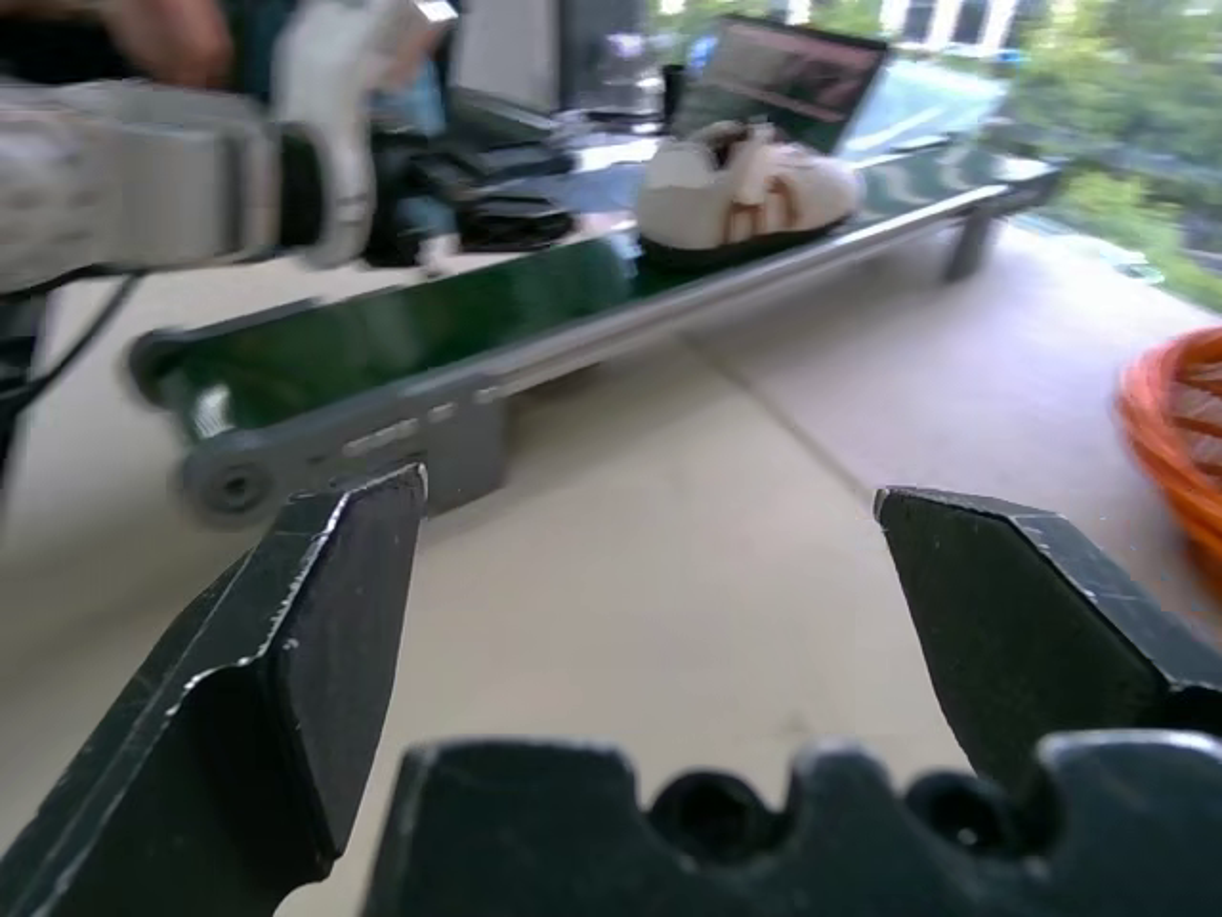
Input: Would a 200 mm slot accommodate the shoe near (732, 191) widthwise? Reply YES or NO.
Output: YES
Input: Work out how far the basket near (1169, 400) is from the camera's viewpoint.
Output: about 335 mm
